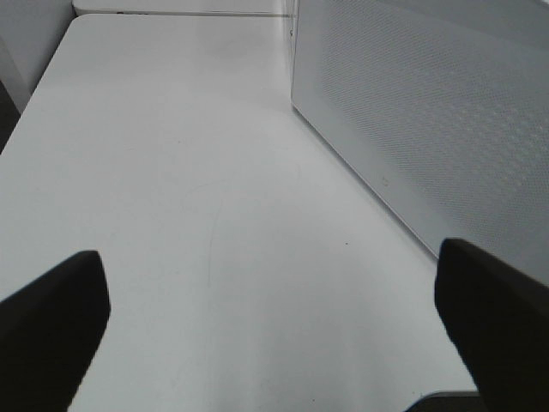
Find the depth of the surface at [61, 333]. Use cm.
Estimated at 9.7 cm.

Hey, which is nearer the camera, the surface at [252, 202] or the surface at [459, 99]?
The surface at [459, 99] is nearer the lens.

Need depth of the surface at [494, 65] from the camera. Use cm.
27.7 cm or so.

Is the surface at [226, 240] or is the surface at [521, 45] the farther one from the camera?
The surface at [226, 240], by depth.

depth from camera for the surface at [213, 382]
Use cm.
32.9 cm.

